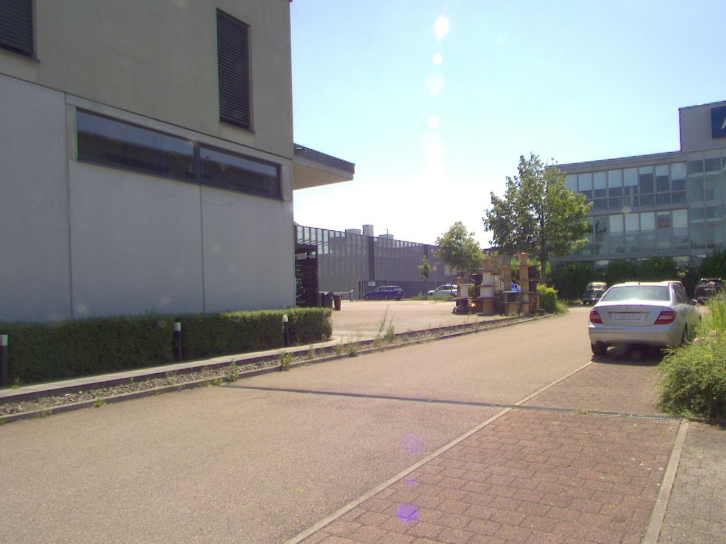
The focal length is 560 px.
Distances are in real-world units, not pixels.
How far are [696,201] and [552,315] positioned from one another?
83.2 feet

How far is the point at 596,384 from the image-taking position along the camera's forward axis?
7.84m

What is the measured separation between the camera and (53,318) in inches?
409

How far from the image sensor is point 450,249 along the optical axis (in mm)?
49685

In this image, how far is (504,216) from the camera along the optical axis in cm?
3848

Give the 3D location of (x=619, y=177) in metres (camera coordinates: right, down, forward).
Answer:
(21.25, -7.57, 44.65)

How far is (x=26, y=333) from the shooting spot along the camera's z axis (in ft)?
29.0

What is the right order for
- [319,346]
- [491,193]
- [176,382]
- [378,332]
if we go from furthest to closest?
[491,193], [378,332], [319,346], [176,382]

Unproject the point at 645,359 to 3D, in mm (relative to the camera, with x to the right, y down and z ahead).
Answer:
(5511, 1640, 10328)

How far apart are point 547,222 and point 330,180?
24.5m

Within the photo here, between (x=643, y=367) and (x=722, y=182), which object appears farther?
(x=722, y=182)

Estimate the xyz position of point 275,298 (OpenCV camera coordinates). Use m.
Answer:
(-2.27, 0.67, 14.84)

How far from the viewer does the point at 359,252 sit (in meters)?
79.8

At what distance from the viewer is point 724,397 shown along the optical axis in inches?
208

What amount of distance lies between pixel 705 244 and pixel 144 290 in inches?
1689

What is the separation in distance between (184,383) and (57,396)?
1.76 meters

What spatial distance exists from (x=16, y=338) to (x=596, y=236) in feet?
145

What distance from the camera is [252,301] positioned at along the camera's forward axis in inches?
558

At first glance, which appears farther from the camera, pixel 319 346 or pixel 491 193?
pixel 491 193

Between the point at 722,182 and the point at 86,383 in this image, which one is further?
the point at 722,182

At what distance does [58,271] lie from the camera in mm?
10518

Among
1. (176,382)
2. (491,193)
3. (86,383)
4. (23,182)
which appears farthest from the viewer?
(491,193)

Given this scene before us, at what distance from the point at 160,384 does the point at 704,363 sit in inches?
304
